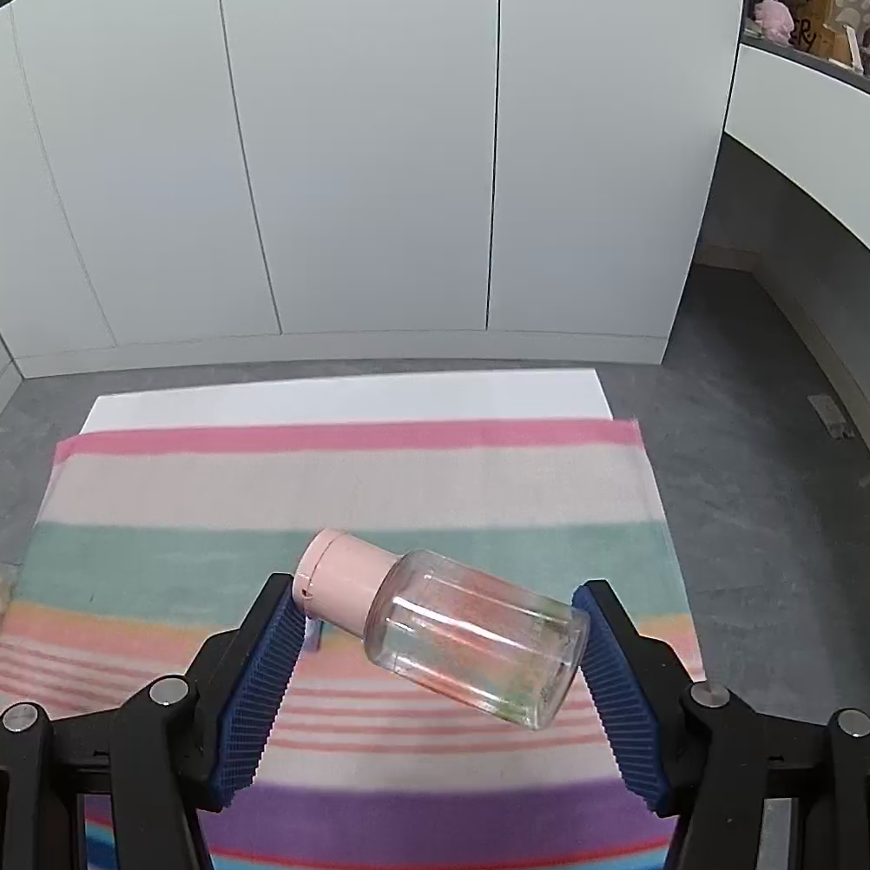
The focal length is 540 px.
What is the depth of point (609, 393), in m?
1.159
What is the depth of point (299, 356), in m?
1.233
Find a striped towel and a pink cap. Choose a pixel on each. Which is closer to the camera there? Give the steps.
Striped towel: at (413, 848), depth ≈ 25.4 cm
Pink cap: at (341, 570), depth ≈ 10.7 cm
Compare the depths: 10.7 < 25.4
Closer to the camera: pink cap
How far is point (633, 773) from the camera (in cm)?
7.1
